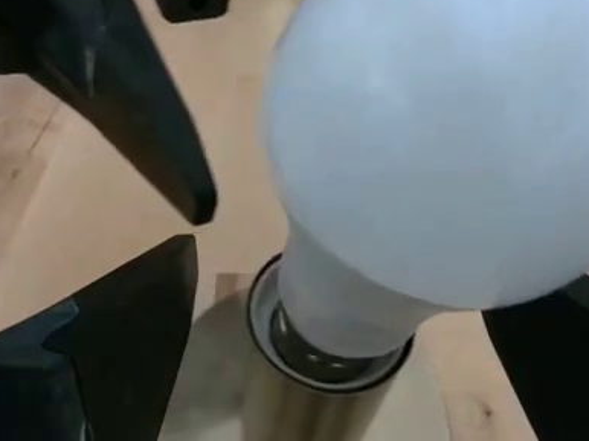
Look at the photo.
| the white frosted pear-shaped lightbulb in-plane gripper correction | right: 0.011m, up: 0.041m |
